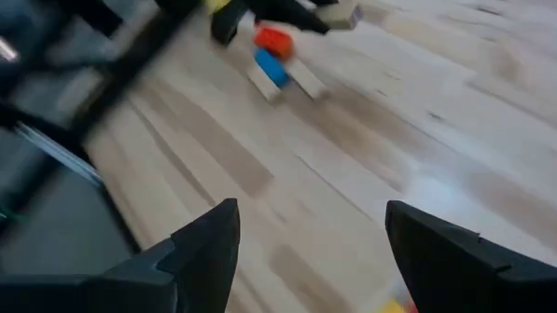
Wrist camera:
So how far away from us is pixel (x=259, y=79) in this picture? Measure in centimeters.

~49.7 cm.

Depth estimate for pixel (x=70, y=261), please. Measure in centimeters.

~55.3 cm.

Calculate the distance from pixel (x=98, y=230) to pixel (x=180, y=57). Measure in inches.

~14.4 in.

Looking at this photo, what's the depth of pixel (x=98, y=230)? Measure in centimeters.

~55.0 cm.

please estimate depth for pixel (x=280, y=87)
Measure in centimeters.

~48.6 cm.

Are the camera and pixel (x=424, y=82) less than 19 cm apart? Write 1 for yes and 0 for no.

0

